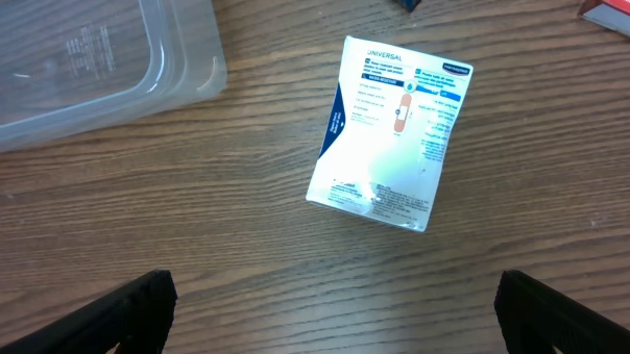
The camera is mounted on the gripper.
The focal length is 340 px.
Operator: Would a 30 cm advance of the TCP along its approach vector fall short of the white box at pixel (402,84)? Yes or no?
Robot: No
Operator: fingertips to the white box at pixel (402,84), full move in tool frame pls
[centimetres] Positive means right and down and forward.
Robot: [+4.3, -3.0, +13.6]
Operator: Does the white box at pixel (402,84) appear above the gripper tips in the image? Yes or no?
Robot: Yes
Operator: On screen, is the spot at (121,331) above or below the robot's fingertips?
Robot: Below
